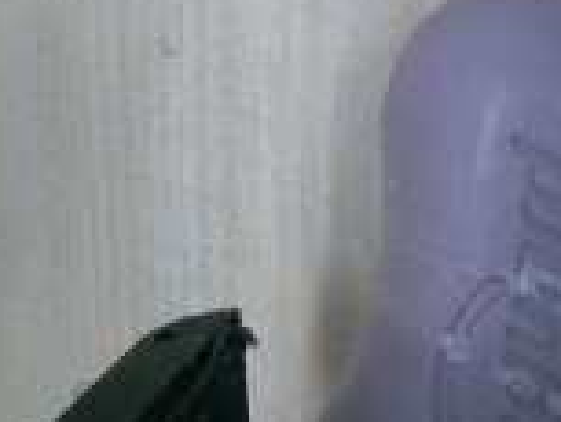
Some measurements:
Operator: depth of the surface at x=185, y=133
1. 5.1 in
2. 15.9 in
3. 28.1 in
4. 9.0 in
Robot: 1. 5.1 in
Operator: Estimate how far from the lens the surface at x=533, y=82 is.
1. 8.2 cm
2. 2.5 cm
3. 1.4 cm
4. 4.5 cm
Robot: 1. 8.2 cm
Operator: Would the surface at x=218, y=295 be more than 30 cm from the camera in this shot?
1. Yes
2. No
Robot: 2. No
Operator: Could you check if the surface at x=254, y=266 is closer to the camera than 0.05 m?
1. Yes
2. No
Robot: 2. No
